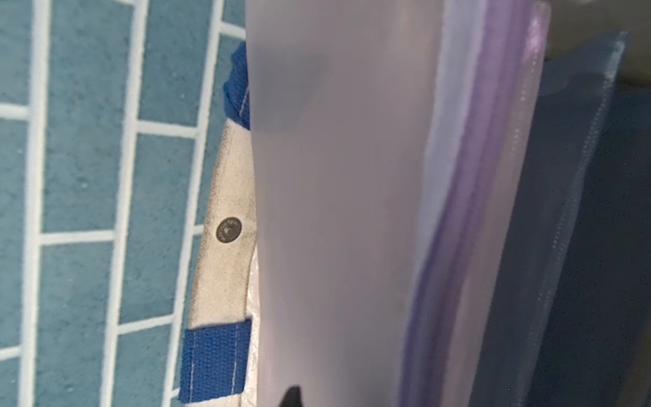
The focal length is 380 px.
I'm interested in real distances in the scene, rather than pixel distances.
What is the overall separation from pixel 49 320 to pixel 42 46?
0.458ft

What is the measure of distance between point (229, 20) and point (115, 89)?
0.075 m

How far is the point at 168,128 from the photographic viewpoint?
0.227 m

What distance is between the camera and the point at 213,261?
19.9 centimetres

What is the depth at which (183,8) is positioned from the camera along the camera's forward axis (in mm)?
210

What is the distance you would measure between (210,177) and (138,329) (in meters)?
0.105

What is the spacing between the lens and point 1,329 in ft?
0.688

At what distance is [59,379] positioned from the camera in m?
0.238

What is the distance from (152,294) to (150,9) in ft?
0.539

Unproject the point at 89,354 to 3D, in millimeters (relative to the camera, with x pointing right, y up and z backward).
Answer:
(-146, -87, -244)

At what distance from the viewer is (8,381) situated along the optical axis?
221mm

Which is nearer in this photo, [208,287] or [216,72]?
[208,287]

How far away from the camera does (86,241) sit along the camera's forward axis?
220mm

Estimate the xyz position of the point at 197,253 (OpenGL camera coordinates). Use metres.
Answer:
(-0.088, -0.032, -0.267)

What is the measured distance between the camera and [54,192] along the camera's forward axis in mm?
203

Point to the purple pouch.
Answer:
(351, 127)

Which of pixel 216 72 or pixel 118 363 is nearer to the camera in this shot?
pixel 216 72

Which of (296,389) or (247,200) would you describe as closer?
(296,389)
